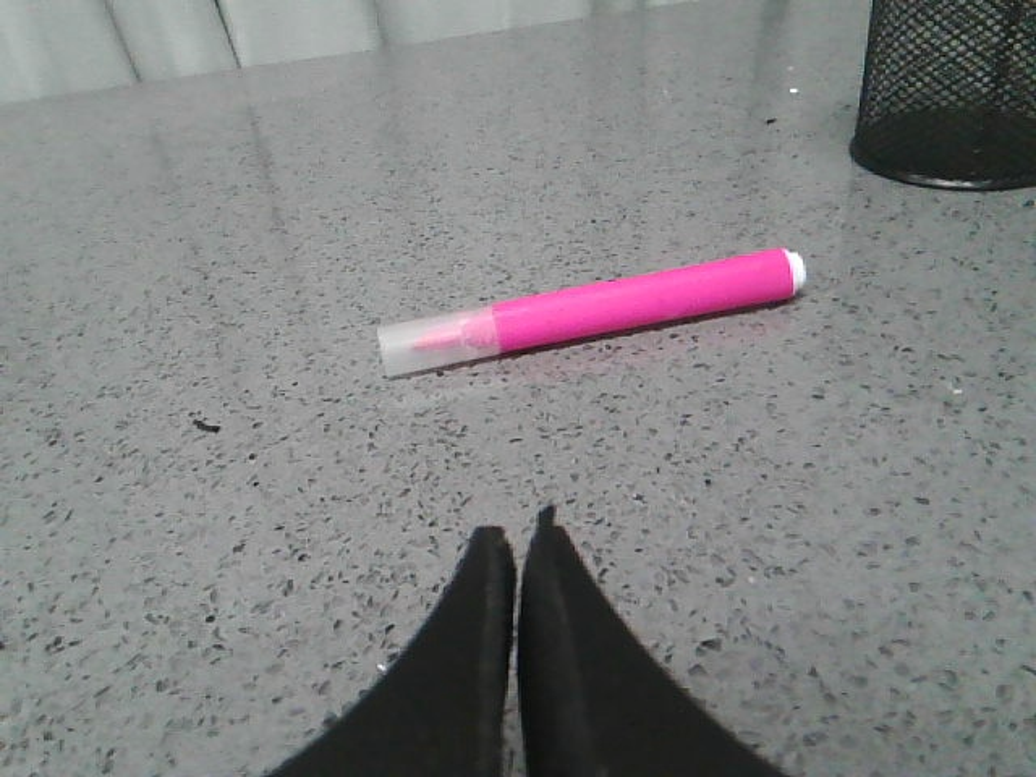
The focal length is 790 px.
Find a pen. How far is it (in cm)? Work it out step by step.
Position in the image: (591, 311)
Edge pixels: (381, 352), (805, 270)
Size in pixels = sqrt((805 - 381)^2 + (352 - 270)^2) = 432 px
Real size: about 12.9 cm
Depth = focal length * real size / size in pixels = 790 * 12.9 / 432 = 23.6 cm
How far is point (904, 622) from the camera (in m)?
0.148
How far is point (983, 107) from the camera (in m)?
0.273
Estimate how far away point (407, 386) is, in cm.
23.0
